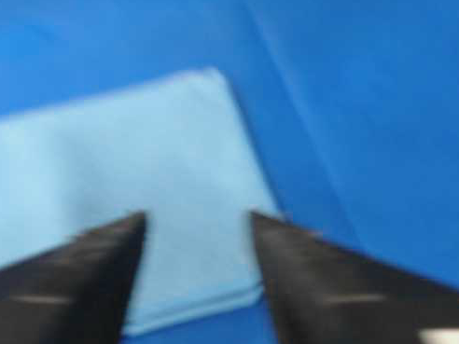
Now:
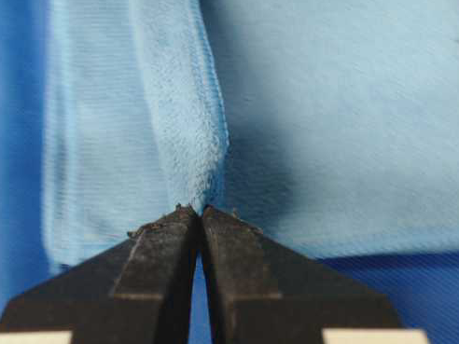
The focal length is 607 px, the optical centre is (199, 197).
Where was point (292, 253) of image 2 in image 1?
on the gripper
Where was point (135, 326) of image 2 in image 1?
on the gripper
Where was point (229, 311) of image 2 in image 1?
on the gripper
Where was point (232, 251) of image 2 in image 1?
on the gripper
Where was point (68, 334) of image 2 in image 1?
on the gripper
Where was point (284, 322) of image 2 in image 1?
on the gripper
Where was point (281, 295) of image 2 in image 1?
on the gripper
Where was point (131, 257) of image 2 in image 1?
on the gripper
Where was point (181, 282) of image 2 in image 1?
on the gripper
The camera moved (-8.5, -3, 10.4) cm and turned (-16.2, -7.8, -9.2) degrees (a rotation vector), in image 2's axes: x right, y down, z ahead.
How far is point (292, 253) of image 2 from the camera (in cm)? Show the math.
In image 1: it moves with the camera, so can't triangulate
Depth by eye: about 11.1 cm
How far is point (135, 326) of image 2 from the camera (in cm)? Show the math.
In image 1: it moves with the camera, so can't triangulate
Depth by eye: about 8.1 cm
